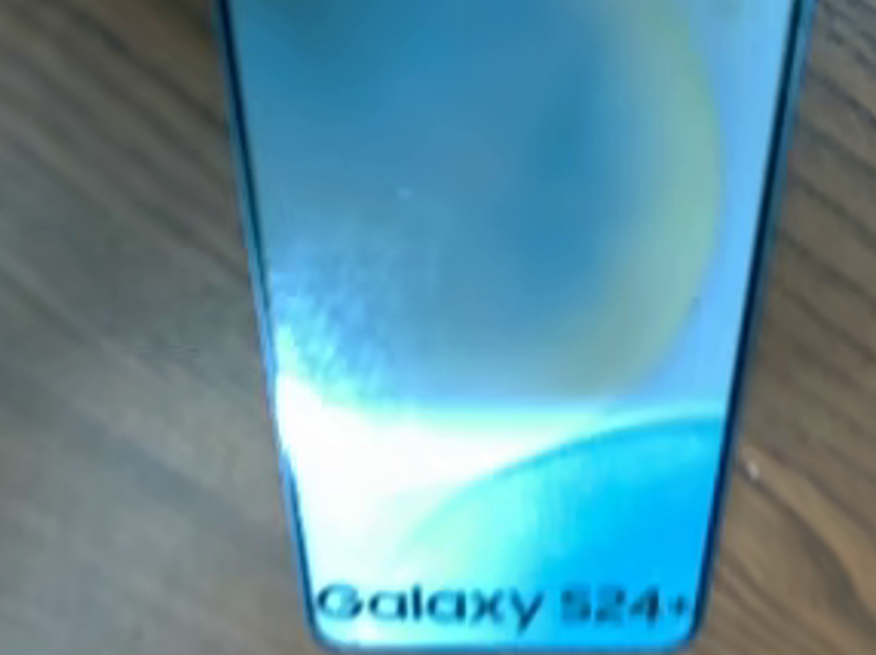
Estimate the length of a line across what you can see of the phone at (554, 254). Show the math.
True size: about 7.5 cm
Opposite edges: (252, 254), (761, 254)
Apparent size = 761 - 252 = 509 px
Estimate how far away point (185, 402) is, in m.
0.173
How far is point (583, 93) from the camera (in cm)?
13.4
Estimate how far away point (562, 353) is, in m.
0.157
